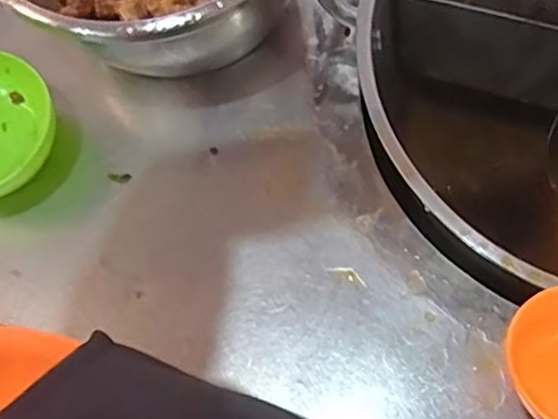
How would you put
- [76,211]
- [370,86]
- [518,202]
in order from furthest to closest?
[518,202], [76,211], [370,86]

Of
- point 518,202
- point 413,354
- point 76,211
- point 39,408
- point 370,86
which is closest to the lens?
point 39,408

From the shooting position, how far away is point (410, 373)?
470 mm

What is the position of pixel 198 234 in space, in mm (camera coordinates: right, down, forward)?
(-63, 22, 551)

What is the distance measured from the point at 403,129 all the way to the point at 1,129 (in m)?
0.41

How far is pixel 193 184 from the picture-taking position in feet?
1.86

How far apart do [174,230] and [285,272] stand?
3.98 inches

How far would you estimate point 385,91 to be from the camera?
75.0 cm

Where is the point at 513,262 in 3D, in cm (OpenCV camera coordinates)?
(17.2, 3.8, 44.9)

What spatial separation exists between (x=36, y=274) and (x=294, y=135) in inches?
9.28

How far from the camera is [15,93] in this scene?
0.61 metres

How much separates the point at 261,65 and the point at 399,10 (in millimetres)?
142

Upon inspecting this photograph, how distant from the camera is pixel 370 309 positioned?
1.614 ft

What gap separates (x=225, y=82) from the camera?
605mm

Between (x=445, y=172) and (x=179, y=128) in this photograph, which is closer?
(x=179, y=128)

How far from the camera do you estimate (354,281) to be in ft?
1.66

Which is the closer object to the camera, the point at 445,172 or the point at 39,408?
the point at 39,408

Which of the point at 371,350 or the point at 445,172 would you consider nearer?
the point at 371,350

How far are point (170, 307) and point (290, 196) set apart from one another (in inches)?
5.20

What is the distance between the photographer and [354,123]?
56.5 centimetres

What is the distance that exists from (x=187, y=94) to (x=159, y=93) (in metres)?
0.03

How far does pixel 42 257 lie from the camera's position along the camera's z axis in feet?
1.83

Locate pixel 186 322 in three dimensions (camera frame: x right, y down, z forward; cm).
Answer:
(-6.9, 8.9, 51.5)
